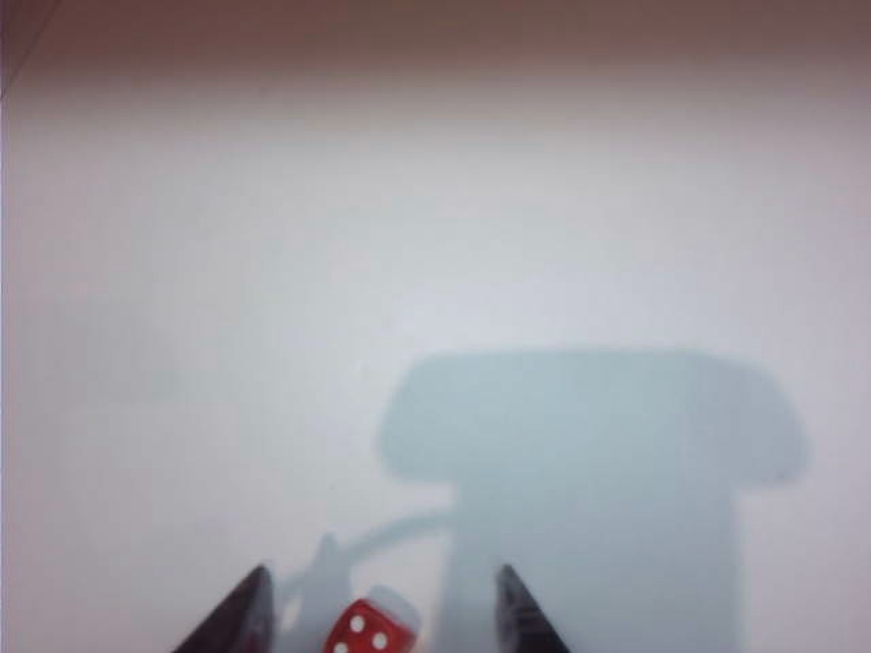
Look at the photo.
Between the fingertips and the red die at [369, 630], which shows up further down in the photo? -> the red die at [369, 630]
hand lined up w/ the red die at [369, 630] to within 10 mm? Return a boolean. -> false
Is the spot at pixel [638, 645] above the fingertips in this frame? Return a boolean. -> false
